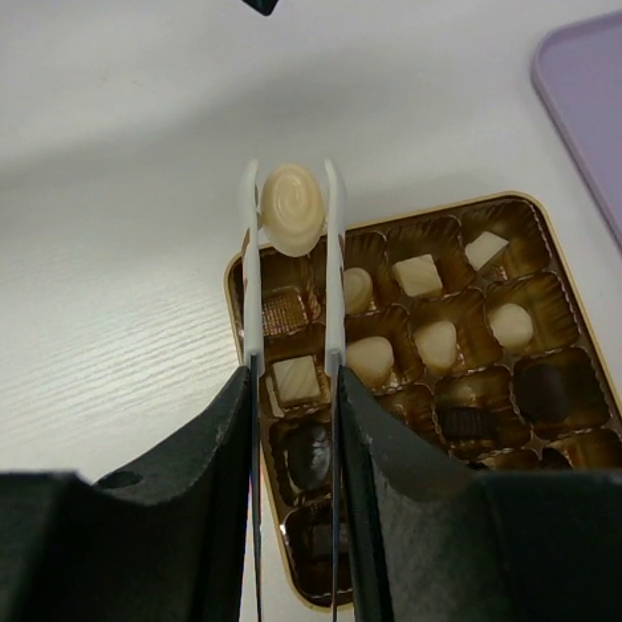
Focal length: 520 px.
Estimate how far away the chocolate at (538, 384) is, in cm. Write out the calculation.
Real span ≈ 3.0 cm
Endpoints: (534, 365), (548, 421)
Span in pixels = √((548 − 534)² + (421 − 365)²) = 58 px
Distance = focal length × real span / span in pixels = 520 × 3.0 / 58 = 26.9 cm
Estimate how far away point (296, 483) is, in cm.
25.0
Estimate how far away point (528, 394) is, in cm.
27.0
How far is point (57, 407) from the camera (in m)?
0.31
